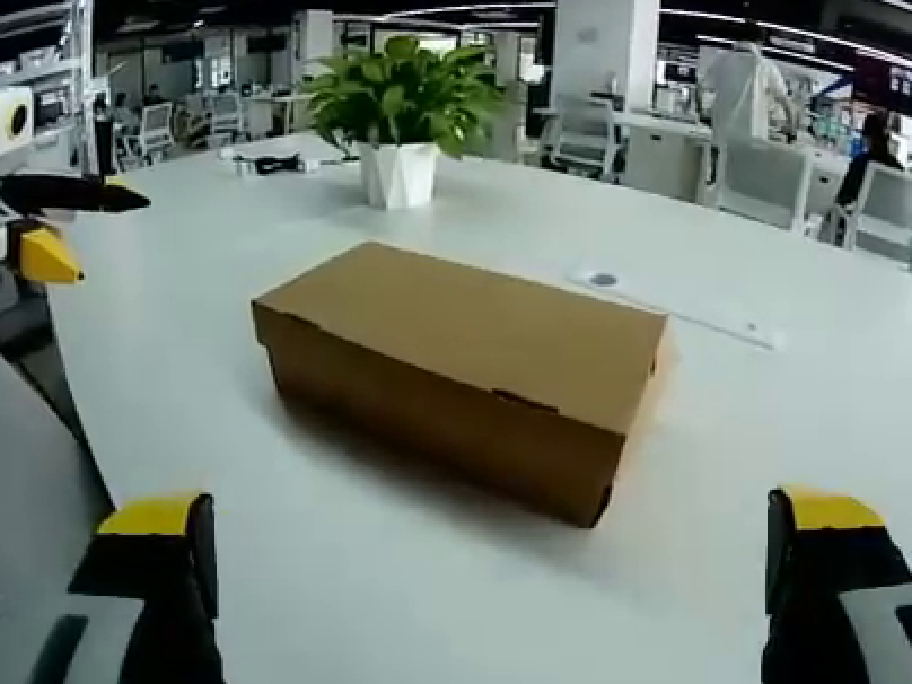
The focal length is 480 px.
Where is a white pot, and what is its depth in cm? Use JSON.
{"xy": [400, 174], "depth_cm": 85.4}
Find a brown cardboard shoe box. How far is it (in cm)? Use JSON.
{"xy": [511, 378], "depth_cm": 28.3}
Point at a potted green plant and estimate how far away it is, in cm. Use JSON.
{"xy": [405, 104], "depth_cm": 77.7}
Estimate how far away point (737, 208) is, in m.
1.963
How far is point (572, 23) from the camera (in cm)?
513.5
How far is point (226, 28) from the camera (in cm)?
541.6
